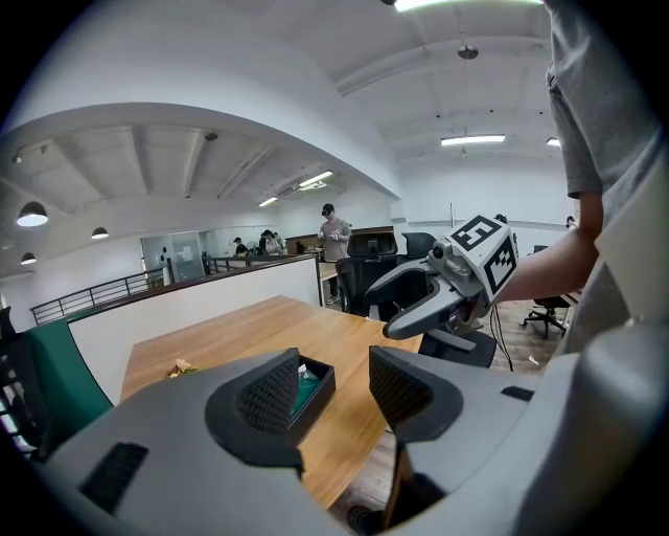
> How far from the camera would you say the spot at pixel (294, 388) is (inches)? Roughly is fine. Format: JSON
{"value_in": 4}
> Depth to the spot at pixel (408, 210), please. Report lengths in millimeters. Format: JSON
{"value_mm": 4005}
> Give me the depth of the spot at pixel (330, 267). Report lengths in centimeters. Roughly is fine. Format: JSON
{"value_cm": 238}
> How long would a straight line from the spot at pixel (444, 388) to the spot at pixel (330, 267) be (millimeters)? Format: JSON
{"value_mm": 2325}
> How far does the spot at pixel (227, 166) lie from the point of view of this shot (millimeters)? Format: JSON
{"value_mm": 3605}
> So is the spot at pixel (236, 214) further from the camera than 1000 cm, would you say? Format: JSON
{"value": false}
